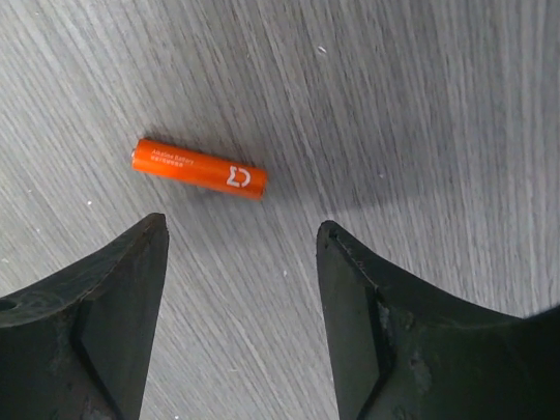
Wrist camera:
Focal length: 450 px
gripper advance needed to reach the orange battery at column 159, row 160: 1 cm.
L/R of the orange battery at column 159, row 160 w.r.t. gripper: Left.
